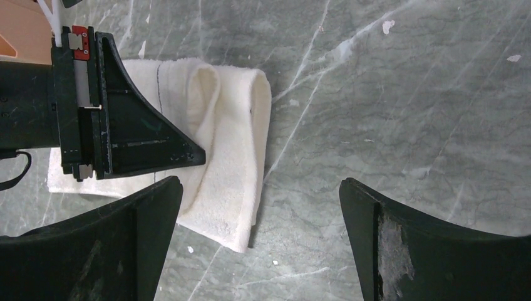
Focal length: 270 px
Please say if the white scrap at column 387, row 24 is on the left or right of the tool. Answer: For the white scrap at column 387, row 24, it's right.
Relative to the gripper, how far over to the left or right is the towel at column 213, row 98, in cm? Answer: That's 4.5 centimeters left.
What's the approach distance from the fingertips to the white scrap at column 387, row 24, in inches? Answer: It's 4.3 inches.
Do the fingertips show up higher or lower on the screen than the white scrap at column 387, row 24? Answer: In the image, the fingertips appear lower than the white scrap at column 387, row 24.
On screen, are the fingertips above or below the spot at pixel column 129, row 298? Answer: The fingertips appear above the spot at pixel column 129, row 298 in the picture.
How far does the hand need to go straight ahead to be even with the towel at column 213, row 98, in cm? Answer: Close to 10.6 centimeters.
